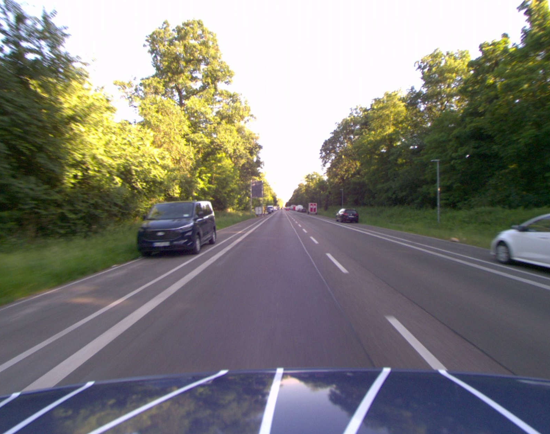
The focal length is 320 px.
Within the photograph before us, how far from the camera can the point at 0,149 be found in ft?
34.0

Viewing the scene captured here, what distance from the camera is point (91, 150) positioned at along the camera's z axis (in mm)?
14678

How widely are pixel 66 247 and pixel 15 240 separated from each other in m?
1.78

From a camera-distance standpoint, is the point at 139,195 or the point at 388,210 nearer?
the point at 139,195

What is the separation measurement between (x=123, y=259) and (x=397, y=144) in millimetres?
41562

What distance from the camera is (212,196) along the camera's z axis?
47.3m

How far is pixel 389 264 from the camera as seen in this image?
8793 millimetres

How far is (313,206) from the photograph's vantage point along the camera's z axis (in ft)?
234

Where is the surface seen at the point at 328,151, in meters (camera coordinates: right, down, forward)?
(12.22, -14.82, 70.33)

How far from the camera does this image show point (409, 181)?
116 feet

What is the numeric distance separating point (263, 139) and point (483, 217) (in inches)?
1019

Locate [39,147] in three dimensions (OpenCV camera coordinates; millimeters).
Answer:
(-8683, -2561, 11762)

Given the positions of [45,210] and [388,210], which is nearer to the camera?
[45,210]

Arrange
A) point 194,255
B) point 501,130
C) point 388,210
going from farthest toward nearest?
point 388,210 → point 501,130 → point 194,255

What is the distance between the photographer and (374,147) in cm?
4210

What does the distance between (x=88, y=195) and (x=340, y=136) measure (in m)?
60.4

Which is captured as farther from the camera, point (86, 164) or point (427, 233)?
point (427, 233)

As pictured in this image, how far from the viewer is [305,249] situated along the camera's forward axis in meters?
12.2

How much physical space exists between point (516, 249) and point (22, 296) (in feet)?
37.4

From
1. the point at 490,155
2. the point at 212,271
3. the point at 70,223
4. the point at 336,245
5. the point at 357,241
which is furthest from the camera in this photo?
the point at 490,155

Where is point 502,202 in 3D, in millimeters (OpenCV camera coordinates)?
(18470, -1233, 25167)

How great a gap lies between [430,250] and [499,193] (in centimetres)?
1630

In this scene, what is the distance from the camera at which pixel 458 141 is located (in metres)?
25.9
